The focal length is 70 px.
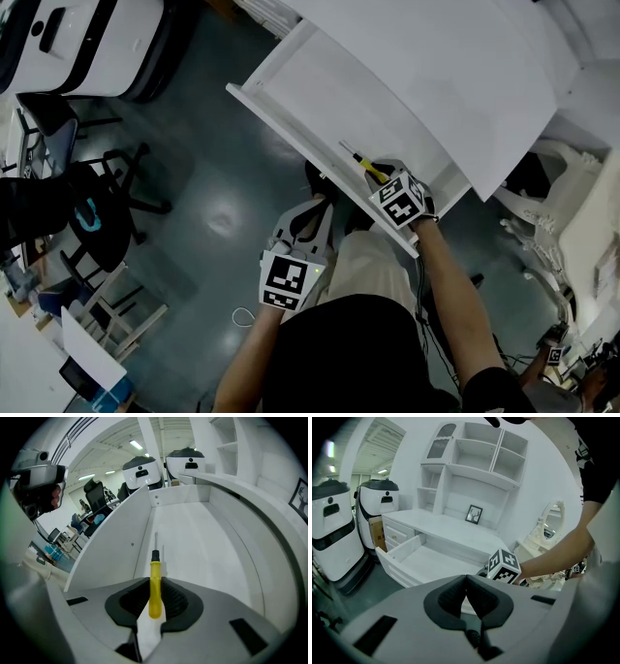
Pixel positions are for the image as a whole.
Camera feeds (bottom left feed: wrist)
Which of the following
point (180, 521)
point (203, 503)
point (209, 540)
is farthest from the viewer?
point (203, 503)

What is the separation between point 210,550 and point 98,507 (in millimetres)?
1433

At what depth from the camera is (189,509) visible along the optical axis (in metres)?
0.273

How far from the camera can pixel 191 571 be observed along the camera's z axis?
13.5 centimetres

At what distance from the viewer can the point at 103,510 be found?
87.4cm

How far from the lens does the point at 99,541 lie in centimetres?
8.1

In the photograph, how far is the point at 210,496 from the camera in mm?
257

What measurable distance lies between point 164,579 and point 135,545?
10.8 centimetres

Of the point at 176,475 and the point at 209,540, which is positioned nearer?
the point at 209,540

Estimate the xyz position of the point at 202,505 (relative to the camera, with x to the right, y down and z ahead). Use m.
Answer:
(0.209, -0.163, 0.279)

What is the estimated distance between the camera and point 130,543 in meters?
0.153

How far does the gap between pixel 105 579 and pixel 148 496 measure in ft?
1.102

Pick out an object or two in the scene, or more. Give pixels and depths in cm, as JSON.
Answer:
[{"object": "screwdriver", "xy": [155, 583], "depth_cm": 10.6}, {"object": "open white drawer", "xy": [126, 530], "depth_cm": 14.4}]

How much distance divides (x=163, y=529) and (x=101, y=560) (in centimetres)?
18.7

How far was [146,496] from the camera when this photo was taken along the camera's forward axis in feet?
0.904

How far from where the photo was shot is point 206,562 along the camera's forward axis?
0.139m

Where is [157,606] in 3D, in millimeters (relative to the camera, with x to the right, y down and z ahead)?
(1, 102, 92)

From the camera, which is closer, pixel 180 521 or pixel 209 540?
pixel 209 540
